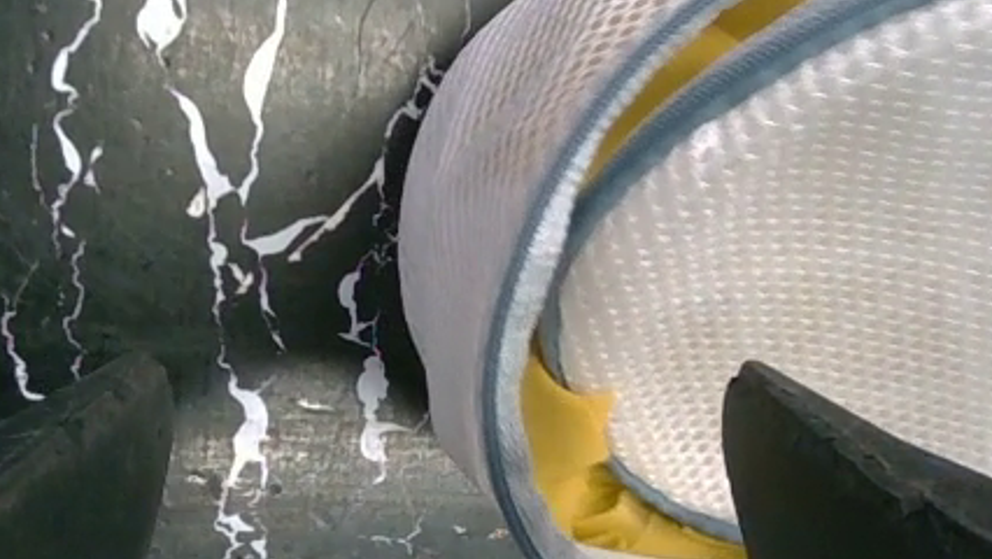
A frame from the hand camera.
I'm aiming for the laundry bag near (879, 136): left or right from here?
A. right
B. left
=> A
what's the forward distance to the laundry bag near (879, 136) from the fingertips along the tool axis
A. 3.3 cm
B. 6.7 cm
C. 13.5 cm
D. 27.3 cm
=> A
